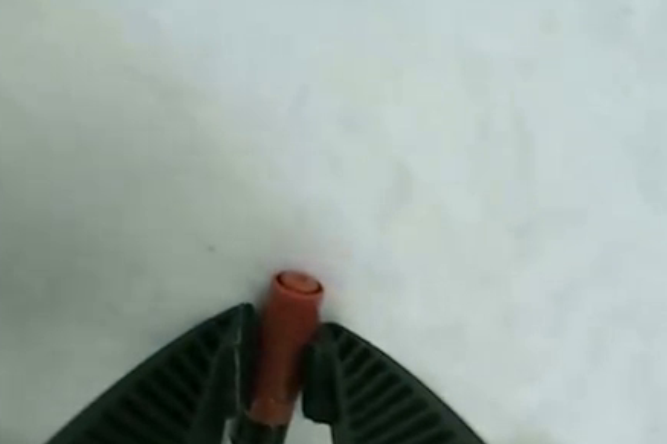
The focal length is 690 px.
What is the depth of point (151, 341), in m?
0.136
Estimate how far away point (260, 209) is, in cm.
12.6
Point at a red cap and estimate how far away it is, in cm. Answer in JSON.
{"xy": [289, 313], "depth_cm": 12.9}
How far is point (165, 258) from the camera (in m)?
0.130
